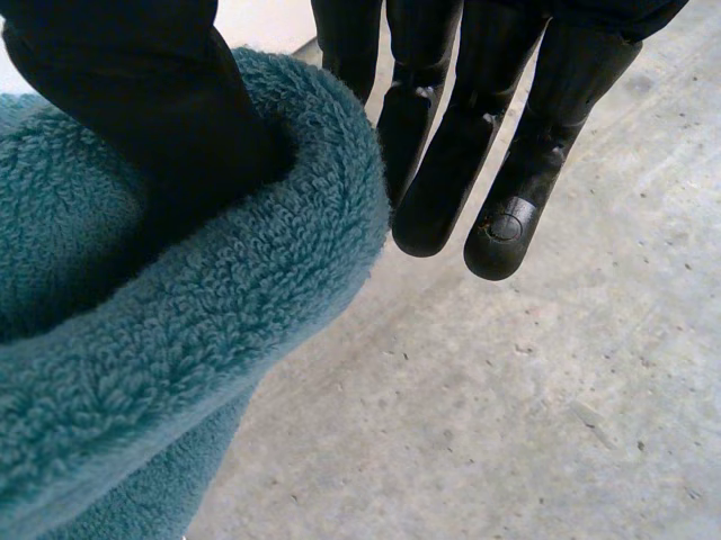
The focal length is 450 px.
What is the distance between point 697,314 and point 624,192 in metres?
0.212

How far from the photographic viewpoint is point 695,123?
0.728 m

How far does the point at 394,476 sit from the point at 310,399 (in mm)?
168

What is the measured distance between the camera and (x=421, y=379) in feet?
2.203

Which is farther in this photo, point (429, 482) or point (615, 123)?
point (615, 123)

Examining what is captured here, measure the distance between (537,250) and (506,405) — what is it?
0.248 m

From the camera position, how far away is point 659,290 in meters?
0.649

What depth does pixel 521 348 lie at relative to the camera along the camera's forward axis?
2.164 feet

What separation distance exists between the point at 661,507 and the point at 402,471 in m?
0.331

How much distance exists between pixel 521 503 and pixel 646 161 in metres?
0.568

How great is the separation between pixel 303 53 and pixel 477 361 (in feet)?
2.367

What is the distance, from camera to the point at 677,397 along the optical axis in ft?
1.961

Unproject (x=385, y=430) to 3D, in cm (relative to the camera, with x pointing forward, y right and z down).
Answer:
(65.6, 4.3, 24.3)

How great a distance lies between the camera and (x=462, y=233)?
0.743 m

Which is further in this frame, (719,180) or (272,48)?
(272,48)

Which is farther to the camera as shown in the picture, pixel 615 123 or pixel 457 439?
pixel 615 123

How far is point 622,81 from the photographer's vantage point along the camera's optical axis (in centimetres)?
78.3

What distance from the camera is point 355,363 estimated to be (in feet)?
2.291

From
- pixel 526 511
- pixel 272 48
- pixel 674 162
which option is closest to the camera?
pixel 526 511

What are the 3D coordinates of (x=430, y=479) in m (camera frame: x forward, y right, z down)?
(0.622, 0.105, 0.301)

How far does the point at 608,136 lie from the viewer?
75.0 centimetres

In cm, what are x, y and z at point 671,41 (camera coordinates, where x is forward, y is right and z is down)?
(79.1, 56.7, -40.6)

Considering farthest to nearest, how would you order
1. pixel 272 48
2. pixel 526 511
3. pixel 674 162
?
pixel 272 48 → pixel 674 162 → pixel 526 511
